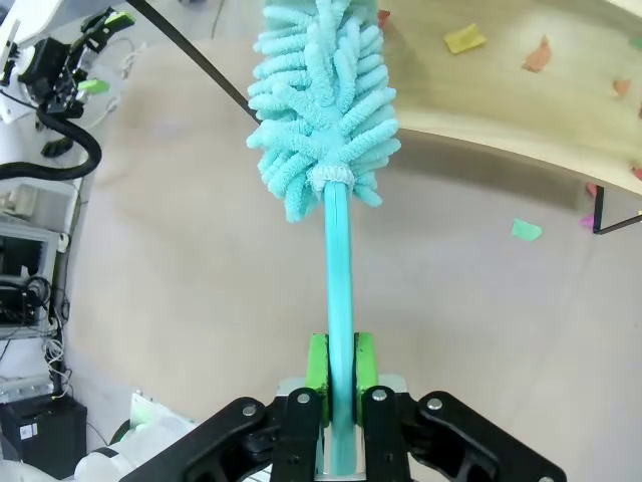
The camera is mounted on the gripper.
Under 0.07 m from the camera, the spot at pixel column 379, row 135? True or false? False.
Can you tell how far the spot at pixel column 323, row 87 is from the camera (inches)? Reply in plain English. Looking through the camera, the spot at pixel column 323, row 87 is about 5.1 in away.
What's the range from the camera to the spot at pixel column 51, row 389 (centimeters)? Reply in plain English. Relative to the camera, the spot at pixel column 51, row 389 sits at a depth of 166.1 cm.
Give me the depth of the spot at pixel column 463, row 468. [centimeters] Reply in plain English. The estimated depth of the spot at pixel column 463, row 468 from the camera is 8.4 cm.
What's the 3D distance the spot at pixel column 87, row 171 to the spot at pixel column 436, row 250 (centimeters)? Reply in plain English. The vector from the spot at pixel column 87, row 171 to the spot at pixel column 436, row 250 has a length of 49.7 cm.
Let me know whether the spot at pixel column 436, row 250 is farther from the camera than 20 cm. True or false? True.
